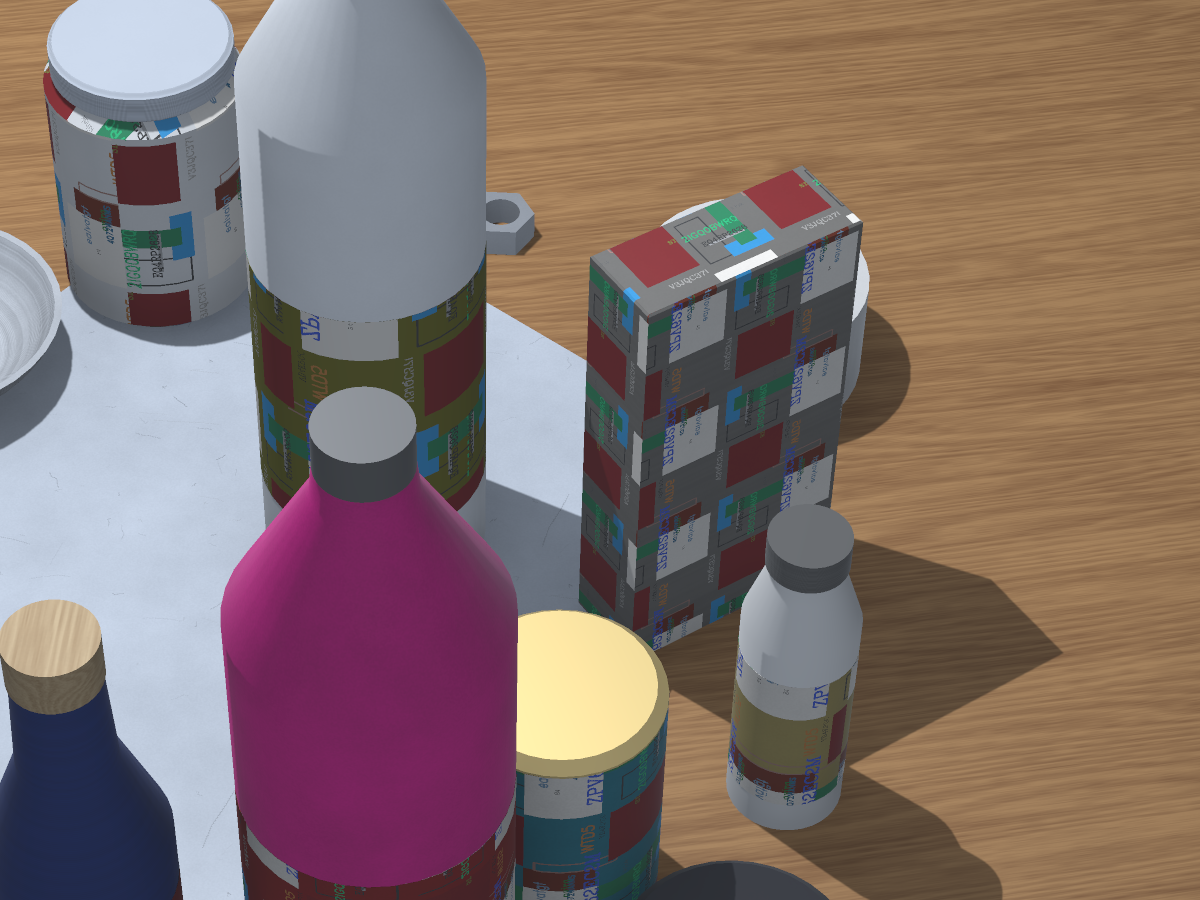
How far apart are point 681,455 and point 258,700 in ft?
0.925

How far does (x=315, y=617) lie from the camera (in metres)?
0.916

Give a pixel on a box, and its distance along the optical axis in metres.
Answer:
(711, 399), 1.164 metres

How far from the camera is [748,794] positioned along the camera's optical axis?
1.186 m

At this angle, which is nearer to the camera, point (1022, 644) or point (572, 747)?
point (572, 747)

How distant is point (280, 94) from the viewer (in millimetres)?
1096

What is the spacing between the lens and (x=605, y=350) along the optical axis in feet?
3.781

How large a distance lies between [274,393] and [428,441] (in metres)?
0.060

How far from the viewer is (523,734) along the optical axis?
1080mm

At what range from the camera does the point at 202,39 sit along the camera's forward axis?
129.9 centimetres

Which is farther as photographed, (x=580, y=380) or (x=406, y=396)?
(x=580, y=380)

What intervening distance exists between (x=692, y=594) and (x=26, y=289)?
0.325 m

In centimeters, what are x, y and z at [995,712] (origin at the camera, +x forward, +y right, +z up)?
(123.4, 15.2, -10.1)

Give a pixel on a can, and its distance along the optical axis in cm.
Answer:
(587, 758), 107.4 cm

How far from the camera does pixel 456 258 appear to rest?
1.149m

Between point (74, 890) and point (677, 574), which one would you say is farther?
point (677, 574)

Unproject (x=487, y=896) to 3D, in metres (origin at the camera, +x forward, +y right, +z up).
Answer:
(1.013, -0.035, -0.140)

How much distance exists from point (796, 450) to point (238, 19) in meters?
0.435

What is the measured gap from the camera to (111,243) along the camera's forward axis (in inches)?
52.31
